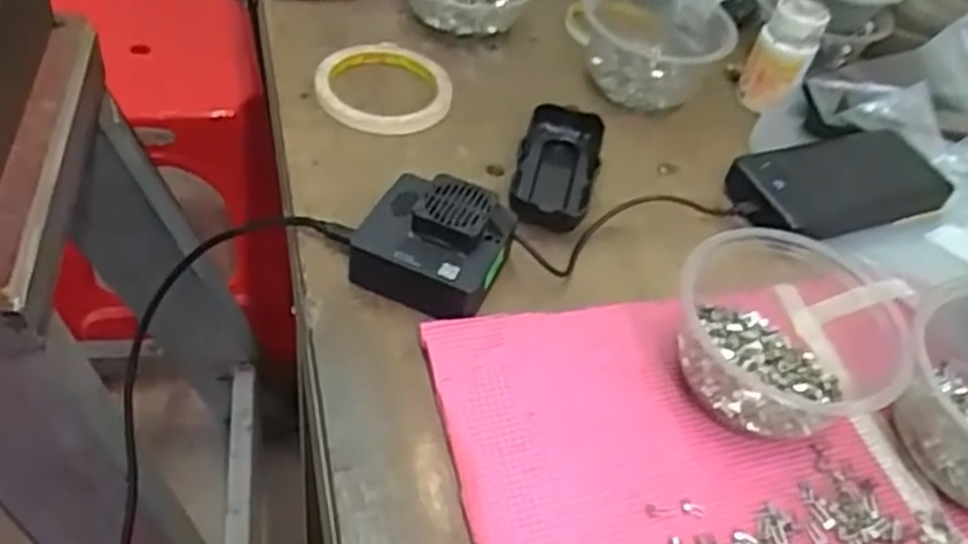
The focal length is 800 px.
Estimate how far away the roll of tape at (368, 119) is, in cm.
58.9
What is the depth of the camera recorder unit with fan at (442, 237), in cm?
46.5
